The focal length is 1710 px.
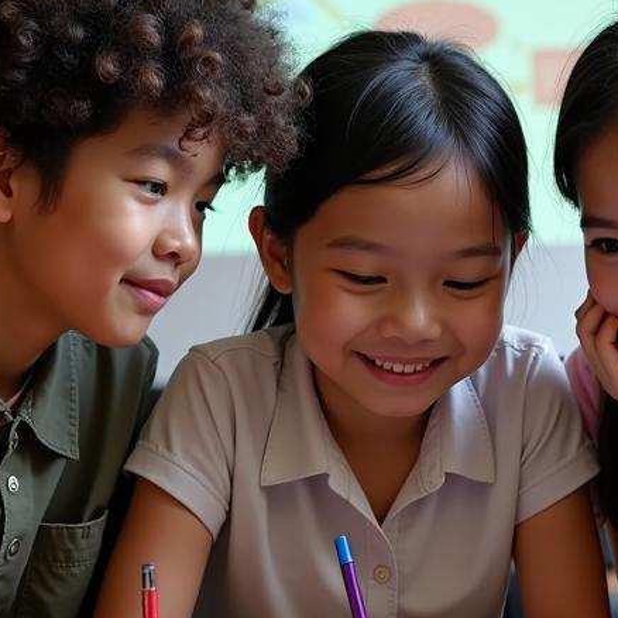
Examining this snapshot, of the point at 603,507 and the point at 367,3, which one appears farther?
the point at 367,3

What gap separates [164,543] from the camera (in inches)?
55.4

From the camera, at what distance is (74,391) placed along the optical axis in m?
1.55

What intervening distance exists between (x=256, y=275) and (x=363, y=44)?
1911 millimetres

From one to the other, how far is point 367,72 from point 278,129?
3.9 inches

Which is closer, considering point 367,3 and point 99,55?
point 99,55

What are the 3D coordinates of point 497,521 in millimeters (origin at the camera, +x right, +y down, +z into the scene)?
(165, 187, 1487)

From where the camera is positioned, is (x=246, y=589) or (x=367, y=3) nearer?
(x=246, y=589)

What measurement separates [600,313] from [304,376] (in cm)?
27

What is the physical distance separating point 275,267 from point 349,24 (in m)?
2.08

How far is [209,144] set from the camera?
1469 millimetres

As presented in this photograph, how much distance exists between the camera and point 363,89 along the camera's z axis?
145cm

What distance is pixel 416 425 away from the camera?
155 centimetres

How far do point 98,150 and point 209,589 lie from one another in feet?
1.35

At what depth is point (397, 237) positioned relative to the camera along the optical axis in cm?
140

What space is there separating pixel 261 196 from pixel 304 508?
0.31 m

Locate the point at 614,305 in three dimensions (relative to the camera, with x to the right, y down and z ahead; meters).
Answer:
(0.26, 0.00, 1.45)

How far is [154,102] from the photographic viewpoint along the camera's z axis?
1.44 m

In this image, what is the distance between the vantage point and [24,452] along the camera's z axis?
1.49m

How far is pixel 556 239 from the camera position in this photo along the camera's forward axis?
3482mm

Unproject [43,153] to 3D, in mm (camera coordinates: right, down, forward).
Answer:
(-225, -132, 1463)
